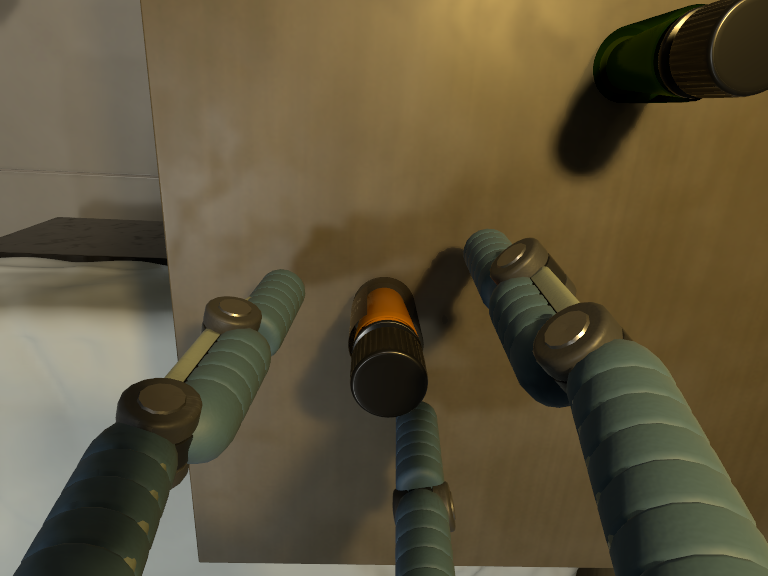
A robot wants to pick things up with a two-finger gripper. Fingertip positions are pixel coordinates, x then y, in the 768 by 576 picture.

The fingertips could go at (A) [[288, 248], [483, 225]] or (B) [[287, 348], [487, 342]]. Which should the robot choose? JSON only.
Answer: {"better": "B", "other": "misses"}

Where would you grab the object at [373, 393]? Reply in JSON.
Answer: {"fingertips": [[321, 338], [452, 333]]}

